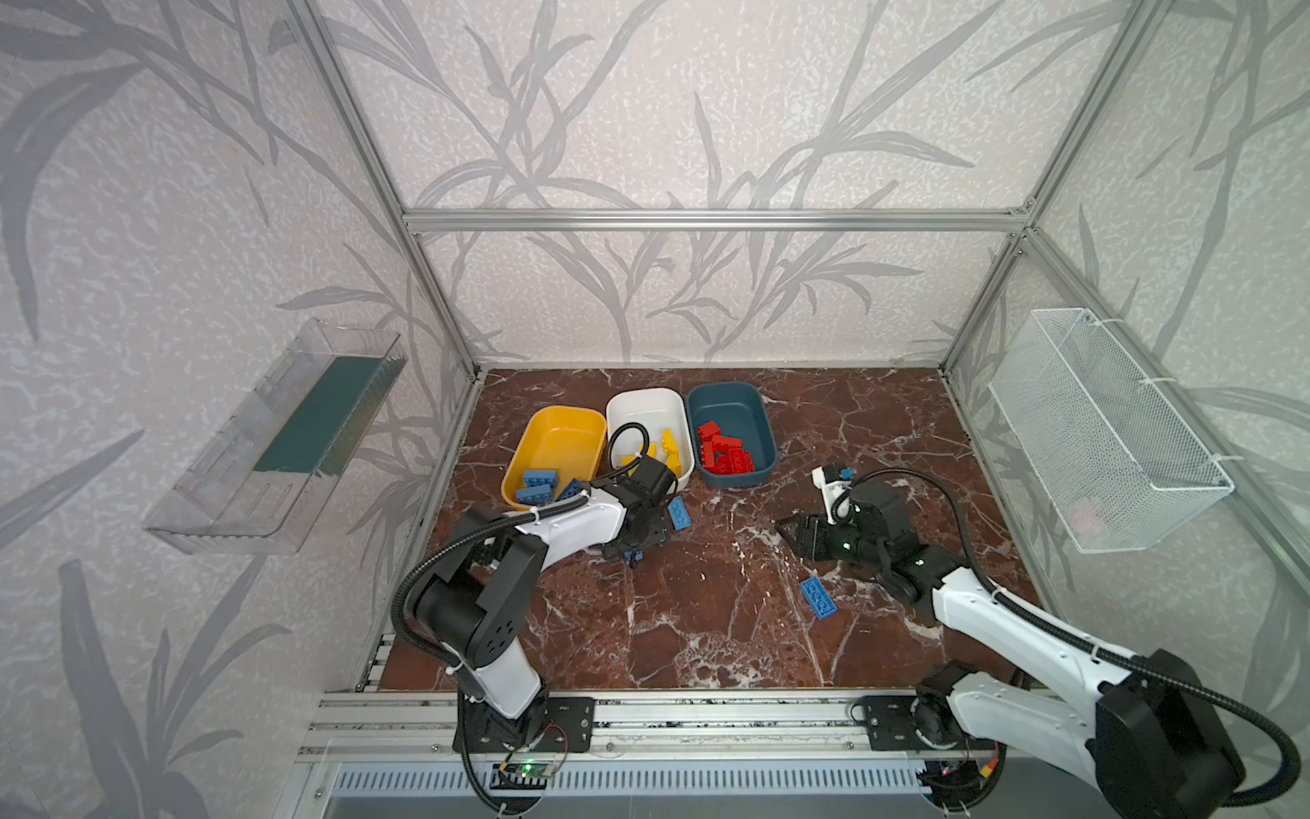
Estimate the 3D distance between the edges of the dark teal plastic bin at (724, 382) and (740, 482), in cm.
23.0
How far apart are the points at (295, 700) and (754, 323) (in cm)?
106.1
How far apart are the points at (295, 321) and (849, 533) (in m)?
0.86
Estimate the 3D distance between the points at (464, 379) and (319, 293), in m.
0.49
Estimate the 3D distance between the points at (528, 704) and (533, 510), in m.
0.29
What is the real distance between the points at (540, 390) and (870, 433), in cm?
76.1
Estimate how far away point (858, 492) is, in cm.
67.9
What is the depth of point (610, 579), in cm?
89.9
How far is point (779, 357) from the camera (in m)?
1.27
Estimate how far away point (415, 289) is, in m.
1.04
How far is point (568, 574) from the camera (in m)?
0.90
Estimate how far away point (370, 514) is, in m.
0.90
